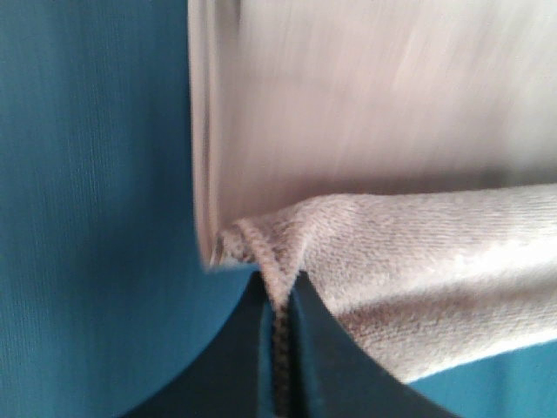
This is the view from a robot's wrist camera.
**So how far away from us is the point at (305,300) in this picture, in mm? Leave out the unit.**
98

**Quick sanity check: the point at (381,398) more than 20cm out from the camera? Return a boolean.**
False

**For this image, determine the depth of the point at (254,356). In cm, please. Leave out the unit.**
7.6

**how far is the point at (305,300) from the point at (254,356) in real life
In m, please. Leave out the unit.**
0.024

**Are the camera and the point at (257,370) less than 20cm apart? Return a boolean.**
True

